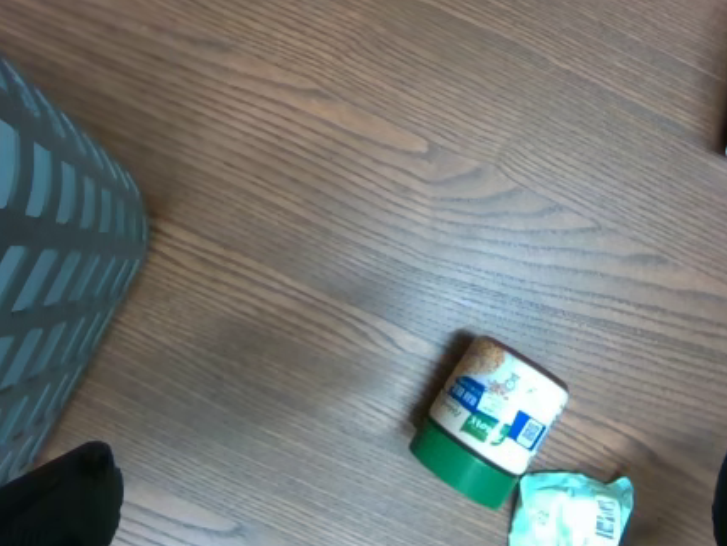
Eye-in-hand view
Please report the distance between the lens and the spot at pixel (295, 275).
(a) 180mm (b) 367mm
(b)
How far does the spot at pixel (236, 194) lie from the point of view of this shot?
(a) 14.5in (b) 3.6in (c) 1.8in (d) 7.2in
(a)
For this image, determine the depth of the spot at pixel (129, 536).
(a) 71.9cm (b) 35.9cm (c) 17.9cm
(b)
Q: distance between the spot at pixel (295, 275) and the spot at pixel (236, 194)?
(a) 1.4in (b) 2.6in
(b)
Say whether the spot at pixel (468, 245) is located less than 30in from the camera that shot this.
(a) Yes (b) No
(a)
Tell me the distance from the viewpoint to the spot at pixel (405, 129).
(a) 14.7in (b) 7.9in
(a)
